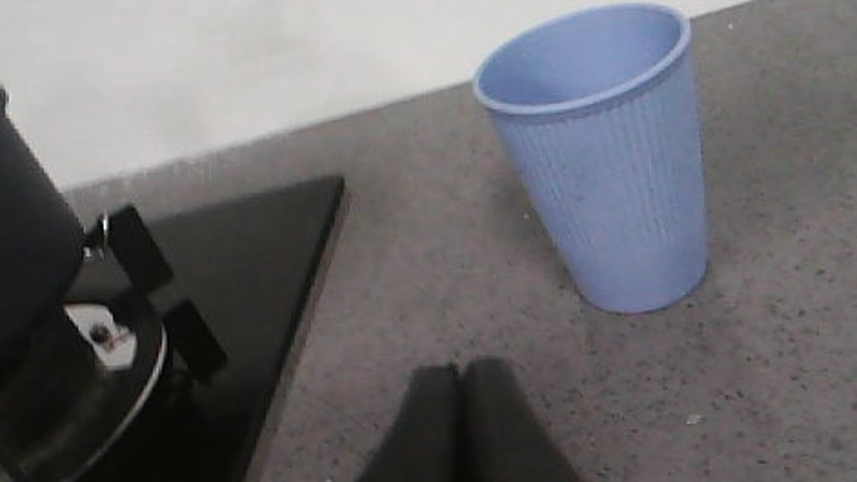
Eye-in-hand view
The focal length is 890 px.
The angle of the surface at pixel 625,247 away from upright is 8 deg.
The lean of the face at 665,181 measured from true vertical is 8 deg.
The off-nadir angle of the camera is 58 deg.
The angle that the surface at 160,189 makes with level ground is 0 deg.
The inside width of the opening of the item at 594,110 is 7.7 cm.
